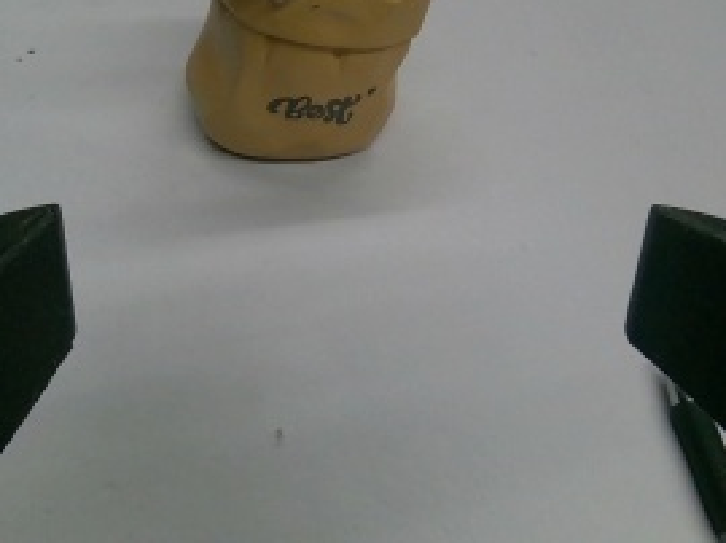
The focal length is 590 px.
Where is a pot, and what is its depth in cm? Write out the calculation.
Position in the image: (315, 36)
Endpoints: (206, 22), (415, 37)
Size in pixels = √((415 - 206)² + (37 - 22)²) = 210 px
Actual size ≈ 7.4 cm
Distance from the camera = focal length · actual size / size in pixels = 590 · 7.4 / 210 = 20.8 cm
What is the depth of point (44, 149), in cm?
22.1
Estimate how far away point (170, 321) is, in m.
0.187
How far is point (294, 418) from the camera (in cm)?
17.5
